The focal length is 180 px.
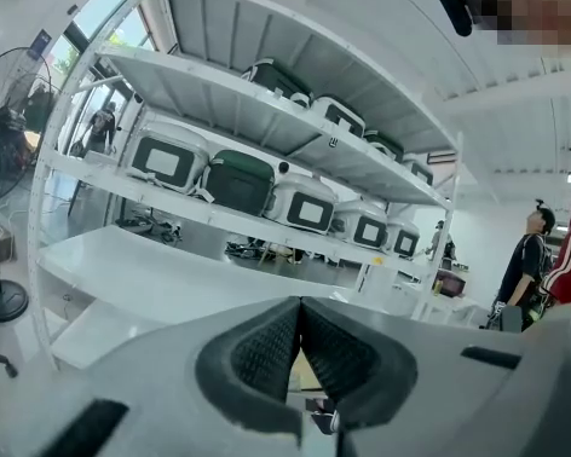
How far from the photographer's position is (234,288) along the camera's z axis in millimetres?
911

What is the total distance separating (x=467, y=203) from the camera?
320.3 centimetres

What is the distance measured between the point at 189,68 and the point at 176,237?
7.650 ft

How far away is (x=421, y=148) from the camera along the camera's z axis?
109.6cm

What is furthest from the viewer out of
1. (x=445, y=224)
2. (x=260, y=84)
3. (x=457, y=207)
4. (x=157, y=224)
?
(x=457, y=207)

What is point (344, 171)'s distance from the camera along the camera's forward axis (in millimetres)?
1046

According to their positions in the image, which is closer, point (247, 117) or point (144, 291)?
point (144, 291)

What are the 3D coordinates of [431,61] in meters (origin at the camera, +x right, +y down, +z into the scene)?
(1.428, -1.615, 1.010)

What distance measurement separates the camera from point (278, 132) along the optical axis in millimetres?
804

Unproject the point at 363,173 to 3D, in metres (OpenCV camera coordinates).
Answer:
(0.443, -0.308, 0.943)

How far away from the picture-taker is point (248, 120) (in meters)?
0.759

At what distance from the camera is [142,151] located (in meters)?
0.562

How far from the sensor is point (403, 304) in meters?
1.553

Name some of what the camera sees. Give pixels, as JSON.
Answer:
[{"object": "person", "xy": [529, 264]}]

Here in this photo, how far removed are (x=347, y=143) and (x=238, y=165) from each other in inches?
17.54

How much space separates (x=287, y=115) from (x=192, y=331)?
0.636 meters

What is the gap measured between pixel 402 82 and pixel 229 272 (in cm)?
228.5

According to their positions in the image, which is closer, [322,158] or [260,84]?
[260,84]
